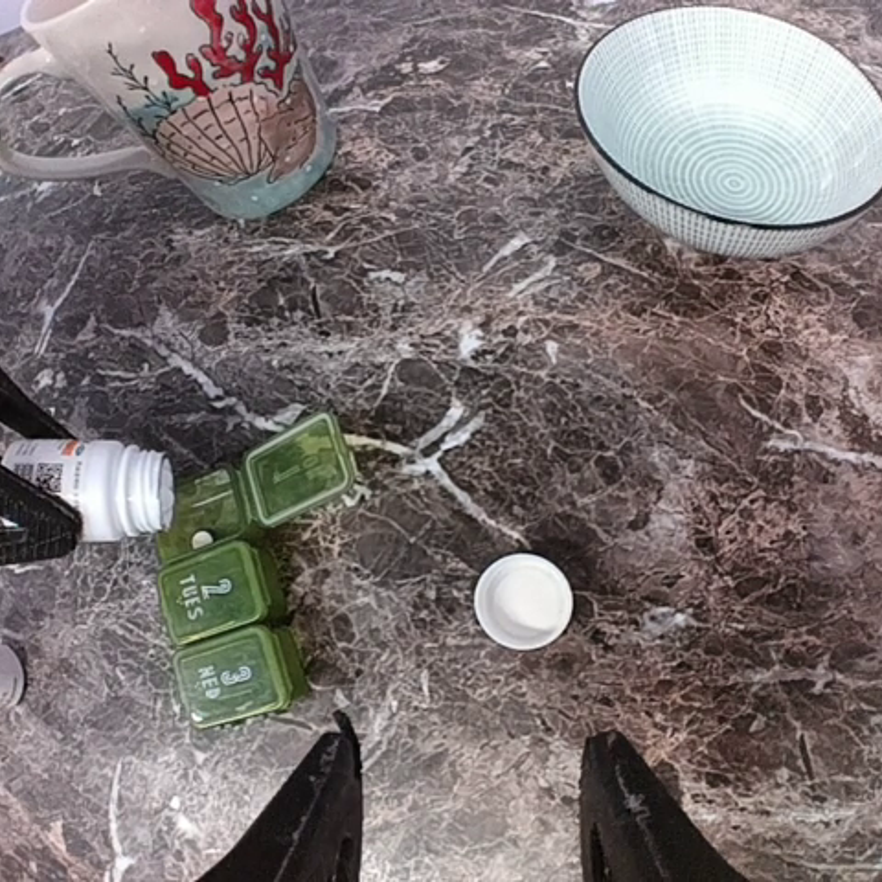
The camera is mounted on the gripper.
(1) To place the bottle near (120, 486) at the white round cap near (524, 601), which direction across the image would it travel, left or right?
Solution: right
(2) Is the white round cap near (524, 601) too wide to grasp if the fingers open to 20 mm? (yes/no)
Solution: yes
